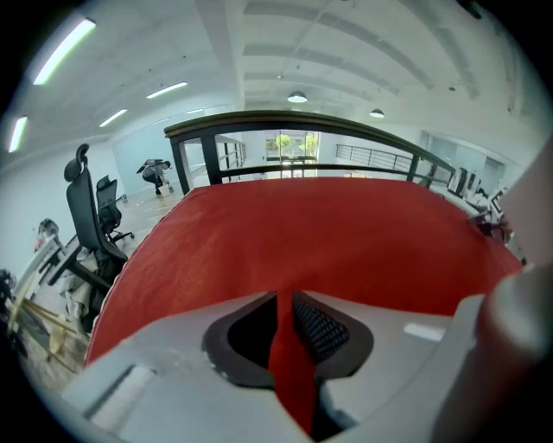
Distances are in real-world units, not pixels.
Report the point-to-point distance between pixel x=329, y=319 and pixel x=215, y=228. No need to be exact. 9 in
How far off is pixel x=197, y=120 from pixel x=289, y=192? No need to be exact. 18 in
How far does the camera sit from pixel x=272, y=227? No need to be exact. 9 in
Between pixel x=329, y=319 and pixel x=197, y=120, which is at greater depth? pixel x=197, y=120
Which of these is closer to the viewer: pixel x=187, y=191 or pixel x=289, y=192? pixel x=289, y=192
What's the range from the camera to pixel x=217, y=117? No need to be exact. 15 in
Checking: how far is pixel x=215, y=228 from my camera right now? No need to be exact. 9 in
